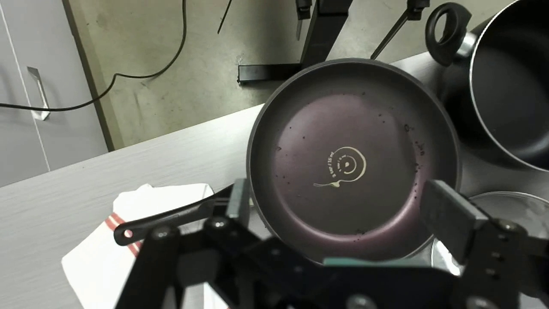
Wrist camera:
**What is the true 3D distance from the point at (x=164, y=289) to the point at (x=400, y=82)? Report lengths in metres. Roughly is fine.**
0.46

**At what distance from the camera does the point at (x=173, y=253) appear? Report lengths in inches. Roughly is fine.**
4

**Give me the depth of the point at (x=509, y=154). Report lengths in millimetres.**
399

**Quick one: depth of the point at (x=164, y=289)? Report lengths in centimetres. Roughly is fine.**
9

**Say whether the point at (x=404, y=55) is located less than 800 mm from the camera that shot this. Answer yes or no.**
No

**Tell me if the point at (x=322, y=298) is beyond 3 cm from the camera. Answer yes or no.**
Yes

